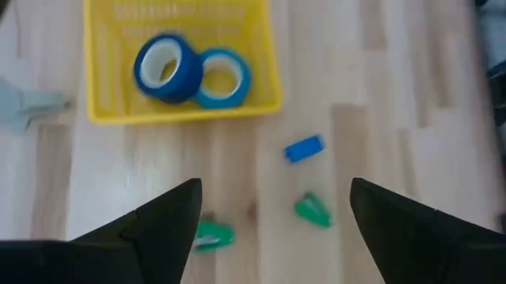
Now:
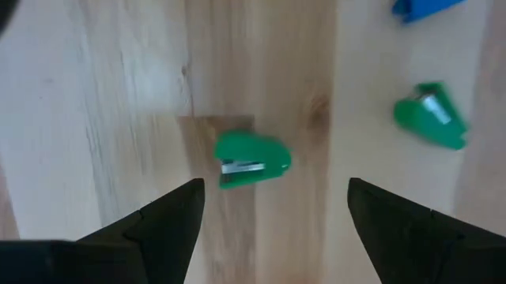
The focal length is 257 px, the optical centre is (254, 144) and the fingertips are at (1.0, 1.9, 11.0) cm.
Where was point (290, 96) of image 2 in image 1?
[235, 201]
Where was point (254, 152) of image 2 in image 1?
[215, 231]
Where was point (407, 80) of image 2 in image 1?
[297, 191]
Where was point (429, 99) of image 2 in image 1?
[307, 201]
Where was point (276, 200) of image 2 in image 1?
[228, 263]
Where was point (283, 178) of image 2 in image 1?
[231, 246]
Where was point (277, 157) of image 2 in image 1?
[228, 233]
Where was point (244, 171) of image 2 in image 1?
[209, 243]
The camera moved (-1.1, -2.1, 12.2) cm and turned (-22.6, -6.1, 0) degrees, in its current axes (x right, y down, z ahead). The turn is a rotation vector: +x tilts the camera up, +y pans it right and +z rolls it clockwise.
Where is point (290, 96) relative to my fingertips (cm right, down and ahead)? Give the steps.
Match in image 1: (235, 201)
Lens distortion: small
Corrected for the turn = (235, 201) rotated by (22.6, 6.1, 0) degrees = (263, 98)
Disparity in x = 263 - 290 = -27 px
Pixels from centre = 263 - 254 = 9 px
Depth = (focal length × move right - pixels from centre × move ahead) / disparity = (257 × (-1.1) - 9 × 12.2) / (-27) = (-282.7 - 109.8) / (-27) = -392.5 / (-27) = 14.5 cm
Right of the camera = (x - centre x) × depth / focal length = (290 - 254) × 14.5 / 257 = 2.0 cm
Down from the camera = (y - centre y) × depth / focal length = (96 - 144) × 14.5 / 257 = -2.7 cm
Offset = (right, down, depth) - fingertips = (2.0, -2.7, 14.5) - (1.0, 1.9, 11.0) = (1.0, -4.6, 3.5) cm
Between the fingers? no
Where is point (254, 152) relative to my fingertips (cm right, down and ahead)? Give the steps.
Match in image 1: (215, 231)
Lens distortion: small, but the shift is too small to rely on once the turn is undone
Depth ≈ 12.6 cm
Right of the camera = (x - centre x) × depth / focal length = (254 - 254) × 12.6 / 257 = 0.0 cm
Down from the camera = (y - centre y) × depth / focal length = (152 - 144) × 12.6 / 257 = 0.4 cm
Offset = (right, down, depth) - fingertips = (0.0, 0.4, 12.6) - (1.0, 1.9, 11.0) = (-1.0, -1.5, 1.6) cm
Between the fingers? no
